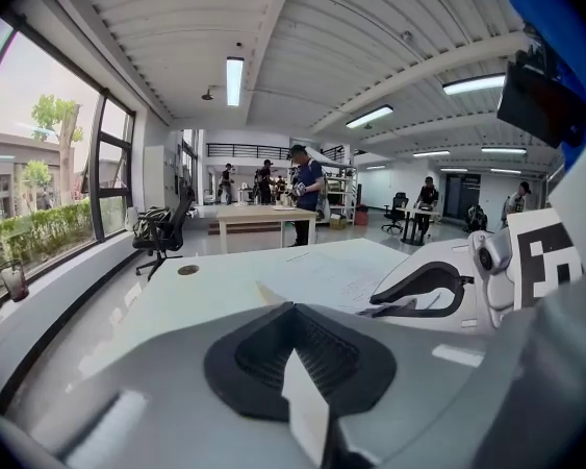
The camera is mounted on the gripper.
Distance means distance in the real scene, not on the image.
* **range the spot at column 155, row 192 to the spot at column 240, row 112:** 8.3 ft
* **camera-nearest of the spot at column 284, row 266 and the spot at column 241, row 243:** the spot at column 284, row 266
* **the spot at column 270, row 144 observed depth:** 16.5 ft
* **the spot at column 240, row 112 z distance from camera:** 9.7 ft
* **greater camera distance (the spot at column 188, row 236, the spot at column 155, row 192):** the spot at column 188, row 236
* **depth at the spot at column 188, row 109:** 8.4 ft
